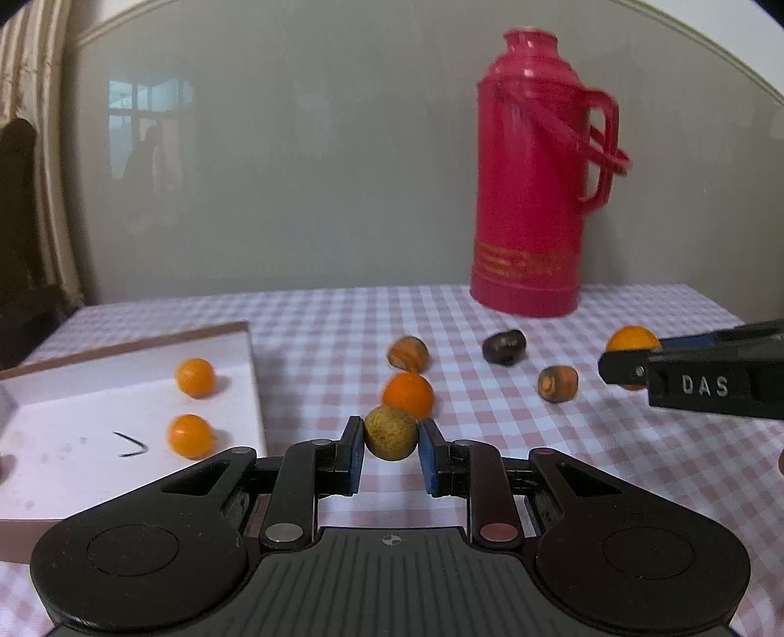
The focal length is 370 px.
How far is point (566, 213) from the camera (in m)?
0.368
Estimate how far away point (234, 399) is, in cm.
28.3
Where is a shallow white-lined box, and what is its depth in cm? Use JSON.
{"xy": [107, 405], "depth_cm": 25.8}
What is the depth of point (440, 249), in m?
0.533
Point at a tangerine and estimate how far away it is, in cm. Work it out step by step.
Location: (406, 392)
Opposite edges: (387, 383), (433, 404)
Apparent span = sqrt((433 - 387)^2 + (404 - 383)^2) = 51 px
True span ≈ 3.5 cm
Distance from the camera = focal length * true span / apparent span = 370 * 3.5 / 51 = 25.4 cm
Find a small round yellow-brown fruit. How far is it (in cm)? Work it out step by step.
Location: (390, 428)
Opposite edges: (391, 406), (391, 460)
Apparent span = 460 - 406 = 54 px
True span ≈ 2.1 cm
Distance from the camera = focal length * true span / apparent span = 370 * 2.1 / 54 = 14.4 cm
